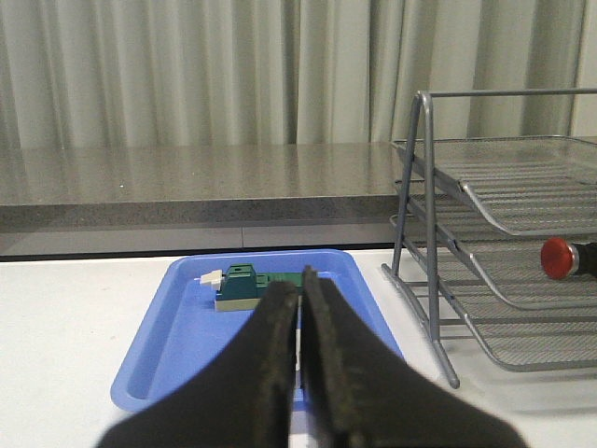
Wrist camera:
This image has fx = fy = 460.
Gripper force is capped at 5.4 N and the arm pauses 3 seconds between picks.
### How far is it from the green block at <244, 287> over to the surface at <519, 58>, in cm? Reply in plain English.
The segment joining the green block at <244, 287> and the surface at <519, 58> has a length of 104 cm.

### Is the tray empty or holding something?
Holding something

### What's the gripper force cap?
The gripper force is capped at 5.4 N.

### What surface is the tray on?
A white tabletop

### Compute the depth difference, the surface at <217, 215> minus the surface at <177, 275>. (Unit: cm) Reply in plain English.
In this image, the surface at <217, 215> is behind the surface at <177, 275> by roughly 12 cm.

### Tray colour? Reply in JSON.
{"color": "blue"}

